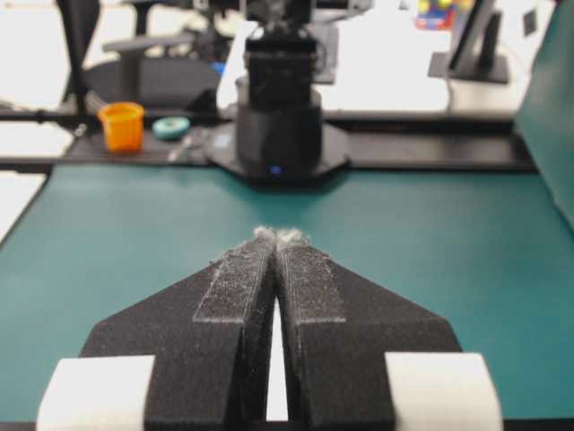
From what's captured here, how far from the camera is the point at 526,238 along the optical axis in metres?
0.70

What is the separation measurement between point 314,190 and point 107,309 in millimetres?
333

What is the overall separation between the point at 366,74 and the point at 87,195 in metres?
0.69

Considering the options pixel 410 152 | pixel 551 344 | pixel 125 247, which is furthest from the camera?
pixel 410 152

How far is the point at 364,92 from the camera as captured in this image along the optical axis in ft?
3.71

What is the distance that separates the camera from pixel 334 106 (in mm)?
1065

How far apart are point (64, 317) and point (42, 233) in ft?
0.55

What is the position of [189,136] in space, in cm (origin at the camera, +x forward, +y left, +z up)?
(92.4, 14.8, 13.8)

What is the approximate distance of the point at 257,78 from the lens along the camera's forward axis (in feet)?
2.46

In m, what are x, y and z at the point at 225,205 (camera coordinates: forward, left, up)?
(0.753, 0.074, 0.024)

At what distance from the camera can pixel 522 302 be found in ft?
1.96

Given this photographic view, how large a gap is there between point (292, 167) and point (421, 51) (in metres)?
0.73

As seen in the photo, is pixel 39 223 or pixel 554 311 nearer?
pixel 554 311

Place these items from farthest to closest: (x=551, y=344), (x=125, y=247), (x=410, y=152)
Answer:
1. (x=410, y=152)
2. (x=125, y=247)
3. (x=551, y=344)

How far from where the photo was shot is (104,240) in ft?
2.23

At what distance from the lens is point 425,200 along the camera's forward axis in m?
0.78

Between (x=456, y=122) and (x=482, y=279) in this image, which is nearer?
(x=482, y=279)

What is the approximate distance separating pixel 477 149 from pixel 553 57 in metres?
0.18

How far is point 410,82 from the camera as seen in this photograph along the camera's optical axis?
1.19m

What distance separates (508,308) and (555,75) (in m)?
0.37

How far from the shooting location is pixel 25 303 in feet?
1.90

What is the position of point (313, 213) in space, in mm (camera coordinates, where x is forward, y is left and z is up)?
(742, -38, 13)

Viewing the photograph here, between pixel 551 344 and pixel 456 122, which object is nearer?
pixel 551 344
